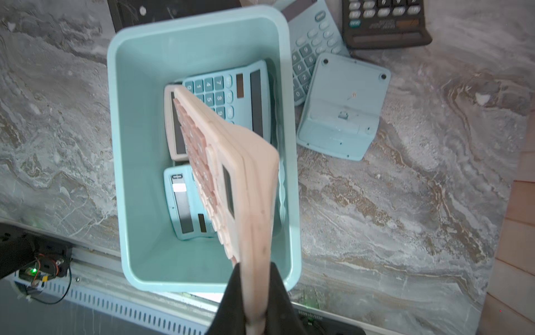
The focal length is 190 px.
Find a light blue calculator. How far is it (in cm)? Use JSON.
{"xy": [190, 220], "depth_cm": 30.4}
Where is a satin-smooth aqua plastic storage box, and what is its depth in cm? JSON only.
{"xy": [160, 52], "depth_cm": 24.9}
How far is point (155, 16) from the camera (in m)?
0.32
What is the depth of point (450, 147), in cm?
31.3
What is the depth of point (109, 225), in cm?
39.4
